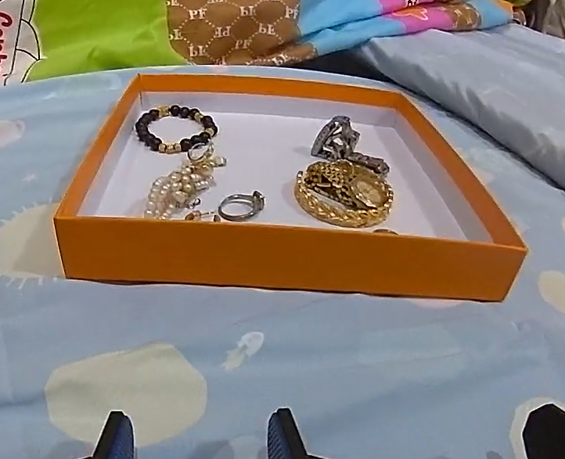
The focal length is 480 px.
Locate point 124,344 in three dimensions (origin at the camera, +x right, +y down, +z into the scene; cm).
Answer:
(-5.8, 4.2, 16.6)

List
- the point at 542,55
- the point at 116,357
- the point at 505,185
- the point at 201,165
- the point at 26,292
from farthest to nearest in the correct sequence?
the point at 542,55
the point at 505,185
the point at 201,165
the point at 26,292
the point at 116,357

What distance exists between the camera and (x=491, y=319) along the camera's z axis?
0.21m

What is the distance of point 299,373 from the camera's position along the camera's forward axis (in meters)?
0.17

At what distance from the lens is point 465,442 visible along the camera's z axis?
0.15 metres

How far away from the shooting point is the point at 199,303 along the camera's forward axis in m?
0.19

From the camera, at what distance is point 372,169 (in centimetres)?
30.1

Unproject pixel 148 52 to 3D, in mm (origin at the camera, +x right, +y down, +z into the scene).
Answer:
(-120, -172, 424)

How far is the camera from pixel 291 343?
0.18 m

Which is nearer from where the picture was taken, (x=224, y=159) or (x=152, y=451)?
(x=152, y=451)

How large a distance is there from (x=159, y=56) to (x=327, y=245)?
0.32 meters

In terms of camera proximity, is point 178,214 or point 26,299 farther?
point 178,214

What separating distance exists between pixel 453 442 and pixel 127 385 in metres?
0.12

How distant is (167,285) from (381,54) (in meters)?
0.41

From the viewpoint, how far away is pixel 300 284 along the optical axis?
20.2cm

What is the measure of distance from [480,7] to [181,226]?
0.76 meters

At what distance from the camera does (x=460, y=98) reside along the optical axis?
42.2 cm

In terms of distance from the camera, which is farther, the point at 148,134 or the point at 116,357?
the point at 148,134

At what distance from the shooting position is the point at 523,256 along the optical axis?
20.4cm

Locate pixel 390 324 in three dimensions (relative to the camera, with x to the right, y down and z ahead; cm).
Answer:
(4.6, 3.8, 19.4)

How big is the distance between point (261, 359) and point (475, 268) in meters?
0.11

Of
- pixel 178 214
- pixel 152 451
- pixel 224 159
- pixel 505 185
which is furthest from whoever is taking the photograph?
pixel 505 185

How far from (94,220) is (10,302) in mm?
52
